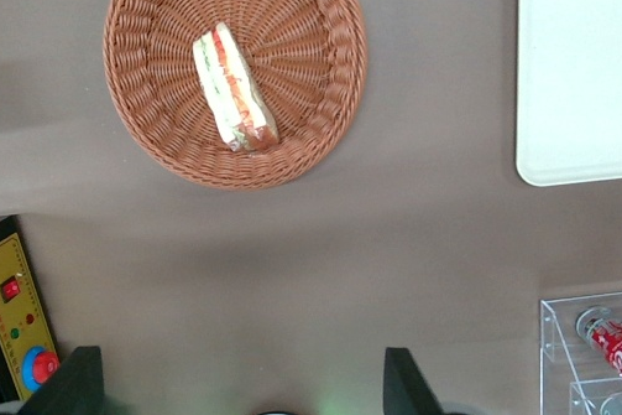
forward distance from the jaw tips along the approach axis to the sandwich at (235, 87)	368 mm
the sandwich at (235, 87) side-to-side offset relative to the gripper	36 mm to the left
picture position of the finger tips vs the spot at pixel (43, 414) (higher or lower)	higher
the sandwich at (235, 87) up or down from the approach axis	up
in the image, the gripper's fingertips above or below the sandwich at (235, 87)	below
